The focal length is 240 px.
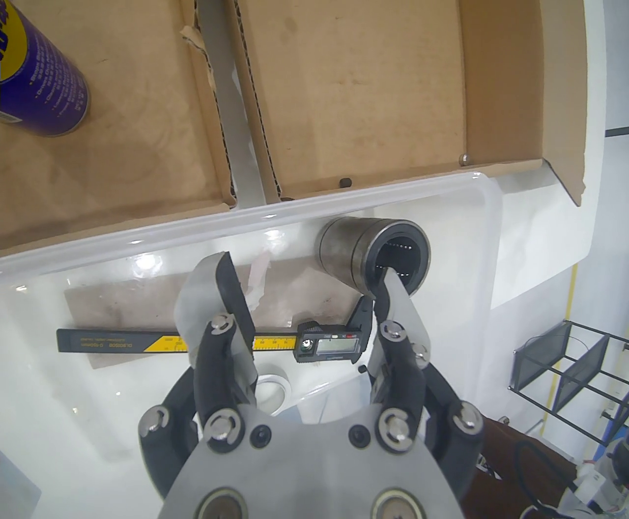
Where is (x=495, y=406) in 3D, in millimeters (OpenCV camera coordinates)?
(1483, 1094, 1779)

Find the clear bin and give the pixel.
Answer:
[146, 234]

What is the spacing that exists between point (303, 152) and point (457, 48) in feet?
0.57

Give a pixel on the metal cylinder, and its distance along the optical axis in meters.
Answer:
(349, 250), 0.144 meters

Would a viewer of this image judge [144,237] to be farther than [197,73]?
No

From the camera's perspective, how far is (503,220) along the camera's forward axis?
272 mm

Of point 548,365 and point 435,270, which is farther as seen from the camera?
point 548,365

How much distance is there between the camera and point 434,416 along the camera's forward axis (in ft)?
0.24

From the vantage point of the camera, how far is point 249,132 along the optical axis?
6.16 inches

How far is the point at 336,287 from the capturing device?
0.21 m

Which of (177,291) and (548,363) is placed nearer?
(177,291)

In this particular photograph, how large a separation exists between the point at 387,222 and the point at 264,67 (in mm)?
130

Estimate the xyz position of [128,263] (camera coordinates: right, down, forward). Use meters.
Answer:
(-0.119, -0.004, 0.150)

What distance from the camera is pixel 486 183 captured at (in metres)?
0.11

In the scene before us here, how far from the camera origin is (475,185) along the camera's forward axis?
11.4cm

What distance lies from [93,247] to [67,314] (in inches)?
5.03

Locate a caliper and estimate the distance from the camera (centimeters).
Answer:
[146, 341], 15.9 centimeters

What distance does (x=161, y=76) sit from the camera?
0.13 metres

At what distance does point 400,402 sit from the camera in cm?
6.7

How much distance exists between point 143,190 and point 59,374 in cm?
14.2
